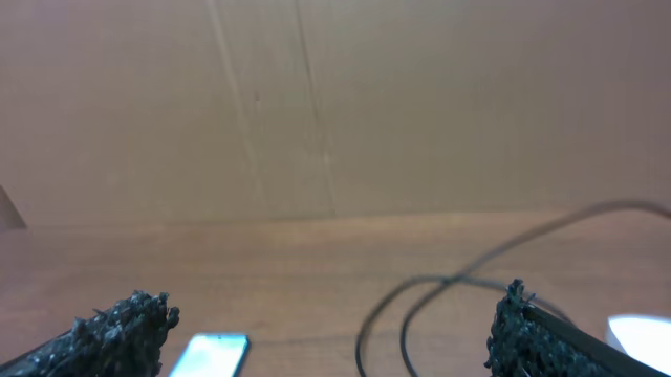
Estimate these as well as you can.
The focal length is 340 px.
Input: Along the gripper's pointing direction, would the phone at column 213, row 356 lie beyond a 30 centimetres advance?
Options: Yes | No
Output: No
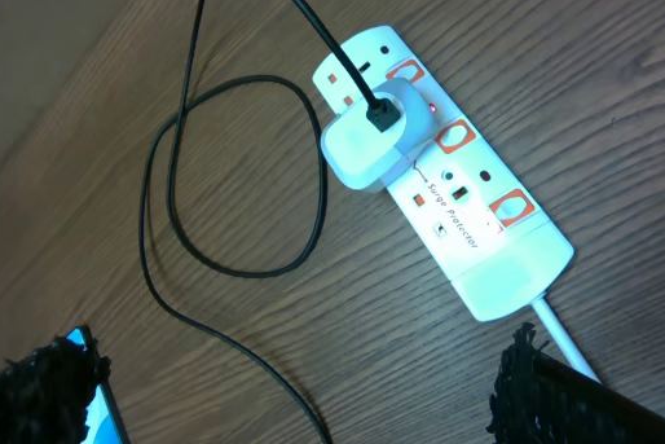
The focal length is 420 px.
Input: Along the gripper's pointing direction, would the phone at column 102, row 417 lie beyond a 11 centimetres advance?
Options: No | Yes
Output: Yes
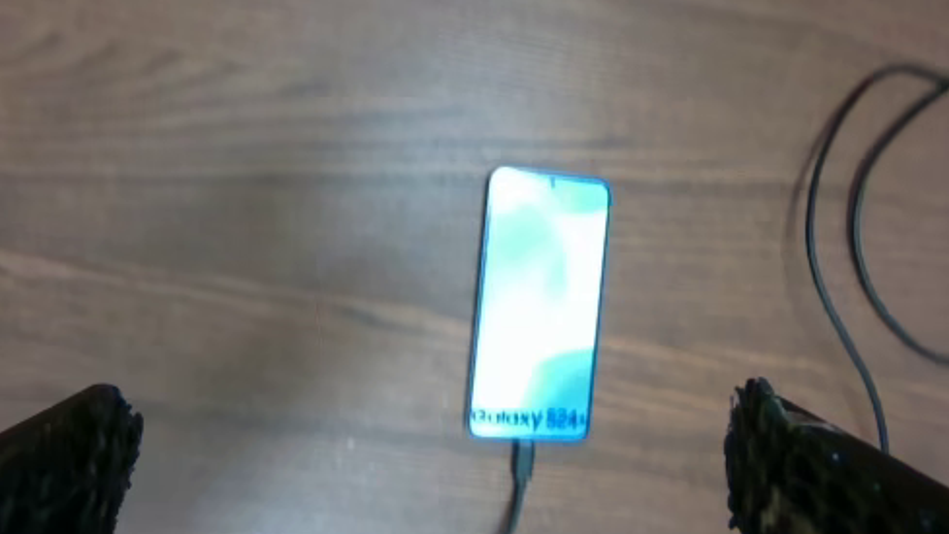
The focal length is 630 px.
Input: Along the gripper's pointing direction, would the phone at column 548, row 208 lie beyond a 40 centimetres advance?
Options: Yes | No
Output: No
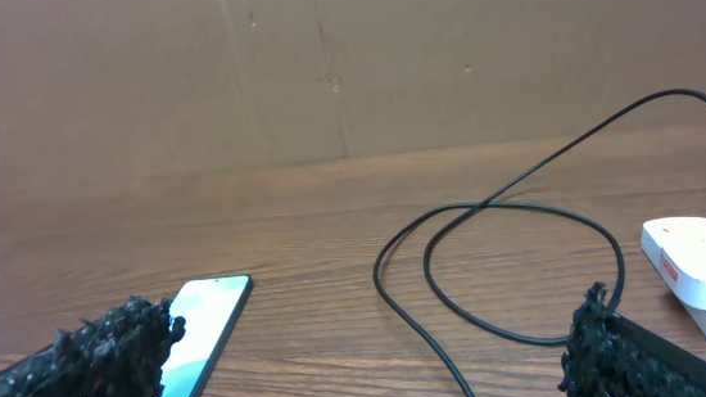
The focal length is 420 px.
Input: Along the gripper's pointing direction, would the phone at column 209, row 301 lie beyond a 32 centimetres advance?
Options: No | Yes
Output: No
